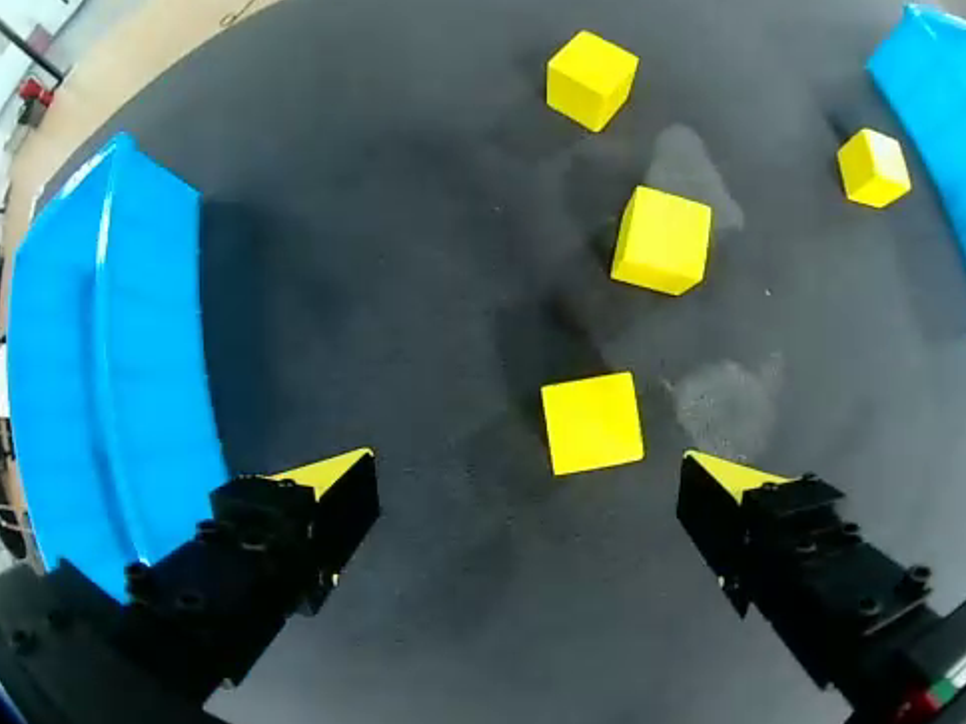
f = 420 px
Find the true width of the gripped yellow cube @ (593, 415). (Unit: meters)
0.030
